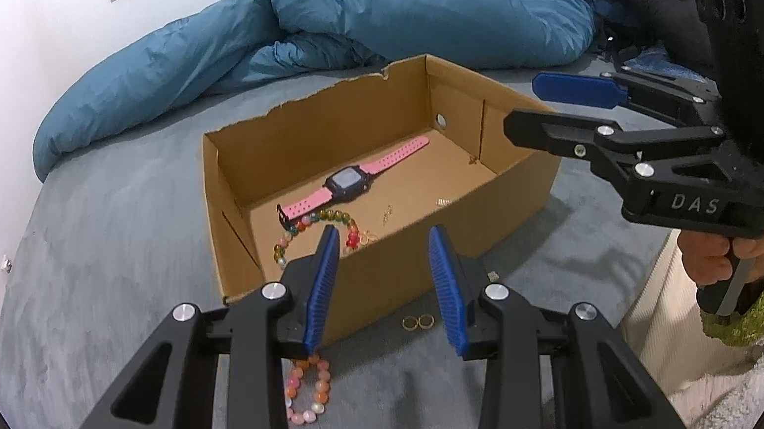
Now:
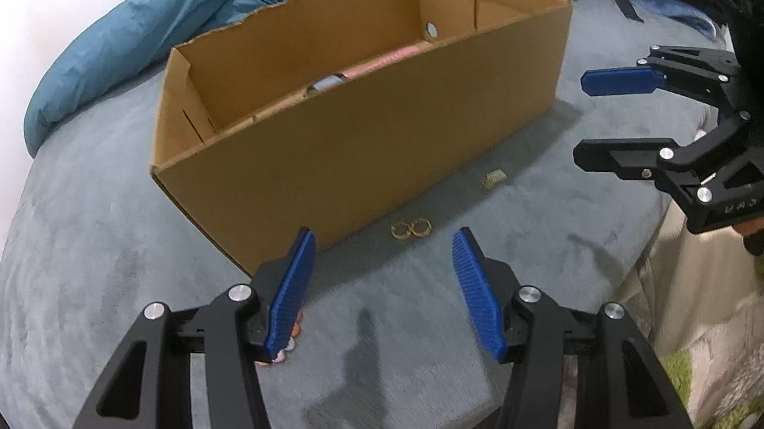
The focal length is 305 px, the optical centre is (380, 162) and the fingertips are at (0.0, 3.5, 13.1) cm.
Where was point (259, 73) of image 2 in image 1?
[283, 161]
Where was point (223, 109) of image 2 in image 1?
[248, 191]
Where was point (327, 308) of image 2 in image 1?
[350, 383]
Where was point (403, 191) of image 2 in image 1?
[413, 293]
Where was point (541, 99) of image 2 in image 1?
[536, 203]
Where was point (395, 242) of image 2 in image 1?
[405, 332]
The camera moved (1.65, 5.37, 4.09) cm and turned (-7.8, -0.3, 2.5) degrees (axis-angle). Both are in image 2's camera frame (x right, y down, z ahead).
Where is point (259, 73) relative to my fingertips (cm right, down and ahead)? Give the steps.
Match in image 1: (283, 161)
Lens distortion: too large to triangulate
Estimated depth ≈ 30.6 cm
Right of the camera ≈ -13.3 cm
Down from the camera ≈ -9.8 cm
Offset = (right, down, depth) - fingertips = (-13.3, -9.8, 30.6) - (0.0, 3.5, 13.1) = (-13.3, -13.3, 17.5) cm
If I closed now, would that point be between the fingertips? no
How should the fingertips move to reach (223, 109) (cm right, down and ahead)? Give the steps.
Match in image 1: (248, 191)
Lens distortion: too large to triangulate
Estimated depth ≈ 30.4 cm
Right of the camera ≈ -17.6 cm
Down from the camera ≈ -5.9 cm
Offset = (right, down, depth) - fingertips = (-17.6, -5.9, 30.4) - (0.0, 3.5, 13.1) = (-17.6, -9.4, 17.3) cm
If I closed now, would that point be between the fingertips? no
